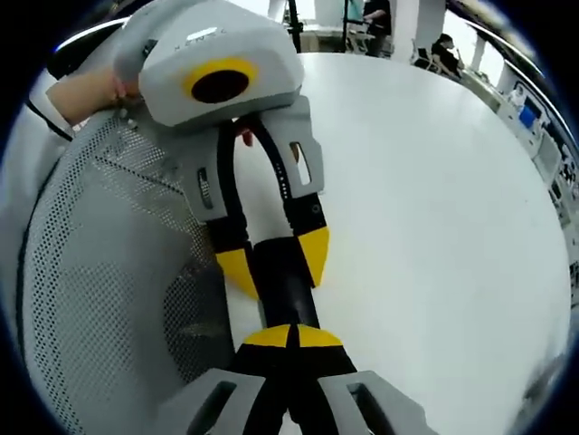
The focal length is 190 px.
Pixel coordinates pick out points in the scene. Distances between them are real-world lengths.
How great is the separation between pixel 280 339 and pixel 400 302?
11.1 cm

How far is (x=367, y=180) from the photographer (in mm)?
186

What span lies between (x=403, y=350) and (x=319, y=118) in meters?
0.294

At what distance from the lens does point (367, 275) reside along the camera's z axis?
14.7cm

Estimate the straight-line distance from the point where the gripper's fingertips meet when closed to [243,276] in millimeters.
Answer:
50

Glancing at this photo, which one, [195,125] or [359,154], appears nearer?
[195,125]

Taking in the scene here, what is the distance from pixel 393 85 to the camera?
0.301 meters

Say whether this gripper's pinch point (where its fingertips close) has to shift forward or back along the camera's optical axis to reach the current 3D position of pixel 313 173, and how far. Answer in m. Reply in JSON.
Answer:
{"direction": "back", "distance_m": 0.022}

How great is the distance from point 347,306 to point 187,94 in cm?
16.4

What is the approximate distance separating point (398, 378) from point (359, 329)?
0.064 m

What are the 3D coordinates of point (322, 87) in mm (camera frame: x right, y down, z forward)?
(61, -277, 286)

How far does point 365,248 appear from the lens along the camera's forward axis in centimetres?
15.7

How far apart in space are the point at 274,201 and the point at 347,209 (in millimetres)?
71

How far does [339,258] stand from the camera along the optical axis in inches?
6.10

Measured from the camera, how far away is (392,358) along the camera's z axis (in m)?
0.115

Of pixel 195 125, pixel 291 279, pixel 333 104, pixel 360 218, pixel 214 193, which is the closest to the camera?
pixel 195 125

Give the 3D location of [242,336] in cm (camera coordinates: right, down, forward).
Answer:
(-3.9, 8.3, 13.2)

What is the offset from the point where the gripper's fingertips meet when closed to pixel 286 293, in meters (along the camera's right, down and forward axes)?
(-0.014, -0.013, 0.001)

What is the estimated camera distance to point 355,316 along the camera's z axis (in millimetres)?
134

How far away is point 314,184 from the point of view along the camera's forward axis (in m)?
0.108

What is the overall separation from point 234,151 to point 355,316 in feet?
0.739

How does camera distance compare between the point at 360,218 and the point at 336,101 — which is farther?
the point at 336,101

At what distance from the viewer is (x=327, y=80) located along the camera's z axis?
0.996 feet

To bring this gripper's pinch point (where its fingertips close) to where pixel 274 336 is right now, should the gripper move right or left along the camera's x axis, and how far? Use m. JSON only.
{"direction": "left", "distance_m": 0.019}

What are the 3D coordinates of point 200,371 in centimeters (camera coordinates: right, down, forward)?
(-7.7, 11.9, 11.7)

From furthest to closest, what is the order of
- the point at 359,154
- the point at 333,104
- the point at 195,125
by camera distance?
the point at 333,104 → the point at 359,154 → the point at 195,125

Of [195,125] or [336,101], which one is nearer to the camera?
[195,125]
